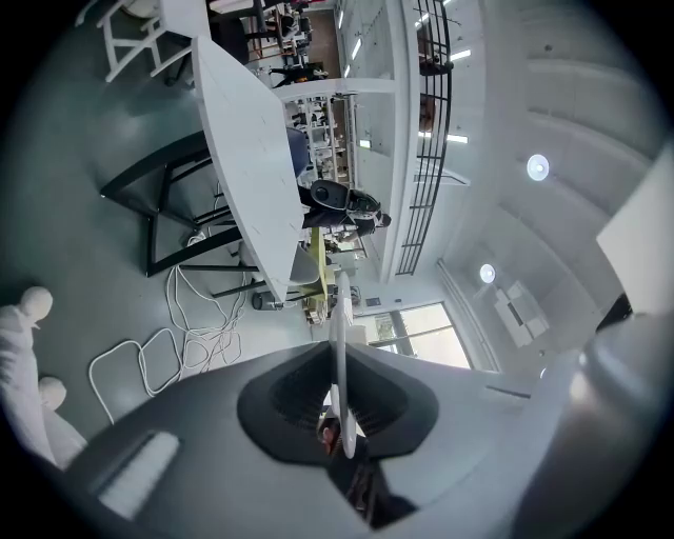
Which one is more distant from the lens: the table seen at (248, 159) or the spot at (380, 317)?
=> the spot at (380, 317)
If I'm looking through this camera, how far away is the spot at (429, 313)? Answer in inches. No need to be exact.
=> 172 inches
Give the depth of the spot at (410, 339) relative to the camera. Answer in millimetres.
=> 3981 millimetres
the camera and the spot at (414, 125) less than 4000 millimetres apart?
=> yep
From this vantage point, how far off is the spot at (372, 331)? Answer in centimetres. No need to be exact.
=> 430 centimetres
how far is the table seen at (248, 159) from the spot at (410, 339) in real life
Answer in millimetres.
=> 4886 millimetres
